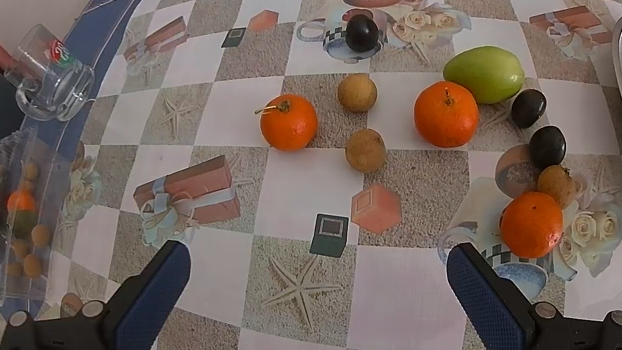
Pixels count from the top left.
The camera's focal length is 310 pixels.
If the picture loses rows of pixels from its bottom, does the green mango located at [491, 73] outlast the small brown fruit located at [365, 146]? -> yes
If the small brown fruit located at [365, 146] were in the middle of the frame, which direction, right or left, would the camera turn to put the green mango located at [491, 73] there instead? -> right
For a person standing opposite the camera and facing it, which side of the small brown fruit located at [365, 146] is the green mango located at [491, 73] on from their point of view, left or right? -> left
